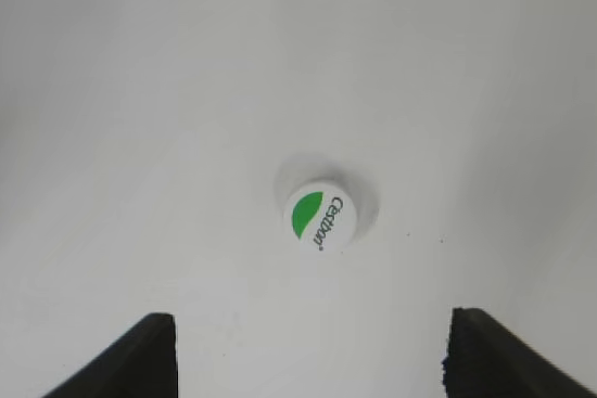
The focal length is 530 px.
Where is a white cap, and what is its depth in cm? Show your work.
Location: (320, 216)
Edge pixels: (283, 216), (357, 216)
Size in the image = 357 - 283 = 74 px
True size ≈ 2.9 cm
Distance = focal length · true size / size in the image = 530 · 2.9 / 74 = 20.8 cm
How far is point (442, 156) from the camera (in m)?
0.213
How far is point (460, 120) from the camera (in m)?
0.209
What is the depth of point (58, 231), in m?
0.230
